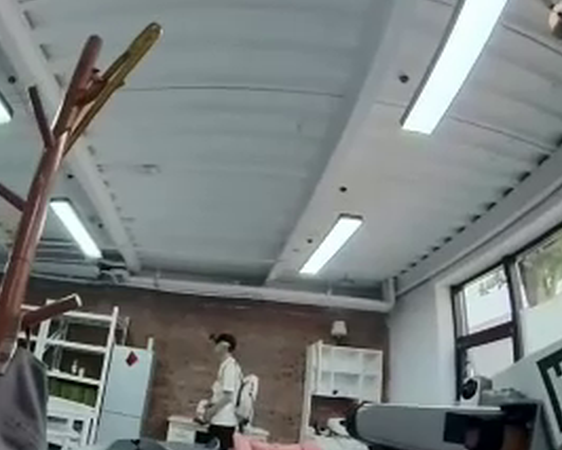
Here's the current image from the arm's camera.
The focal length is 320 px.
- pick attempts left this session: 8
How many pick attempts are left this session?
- 8 attempts
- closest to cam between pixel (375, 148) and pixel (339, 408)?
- Pixel (375, 148) is nearer.
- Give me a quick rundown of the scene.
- It's an indoor room seen from a low, upward-tilted view, with a white ceiling, long strip lights and a brick back wall. A person in a white top stands near the back among white shelving, with windows on the right. A brown wooden branched stand rises on the left.
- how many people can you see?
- Just one
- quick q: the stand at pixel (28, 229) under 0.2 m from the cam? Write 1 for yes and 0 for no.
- 0
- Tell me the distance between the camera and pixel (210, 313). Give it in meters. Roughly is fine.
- Maybe 4.4 m.
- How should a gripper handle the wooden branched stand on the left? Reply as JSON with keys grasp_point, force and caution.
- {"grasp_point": "main upright post, below the branches", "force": "firm but moderate", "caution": "it's tall and may tip, and dark fabric is near its lower part, so move slowly"}
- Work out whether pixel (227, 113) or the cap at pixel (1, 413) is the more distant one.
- It's pixel (227, 113).
